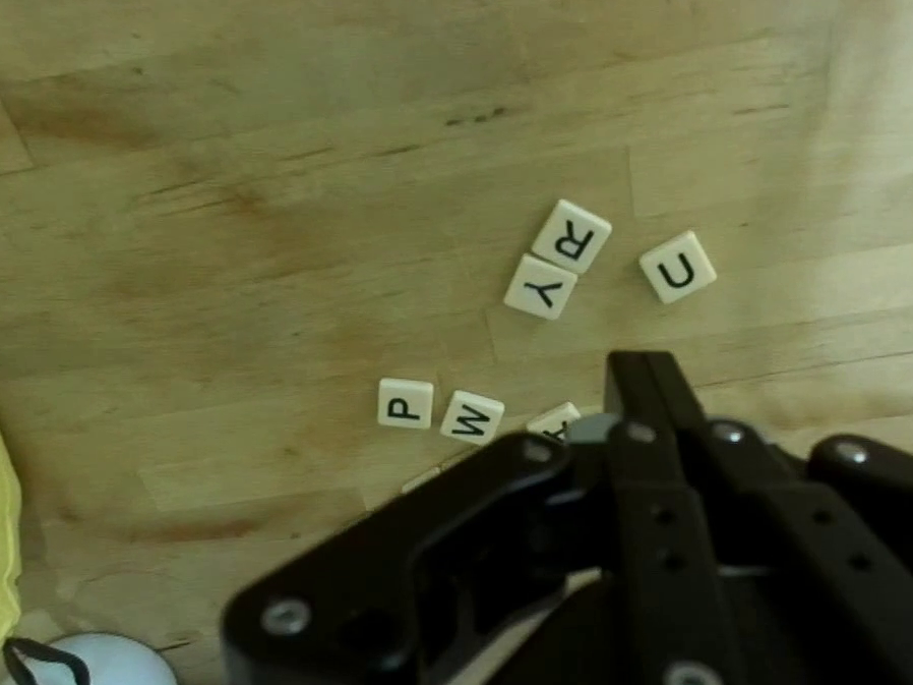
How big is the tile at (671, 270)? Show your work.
Actual size ≈ 1.9 cm
Endpoints: (650, 282), (704, 254)
Apparent size = sqrt((704 - 650)^2 + (282 - 254)^2) = 61 px
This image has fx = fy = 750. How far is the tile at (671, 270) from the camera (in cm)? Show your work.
Distance = focal length * actual size / apparent size = 750 * 1.9 / 61 = 23.4 cm
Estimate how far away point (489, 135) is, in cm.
21.6
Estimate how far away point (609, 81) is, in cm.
20.7
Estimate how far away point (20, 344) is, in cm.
25.6
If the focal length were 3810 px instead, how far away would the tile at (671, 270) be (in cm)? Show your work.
Distance = focal length * actual size / apparent size = 3810 * 1.9 / 61 = 118.7 cm
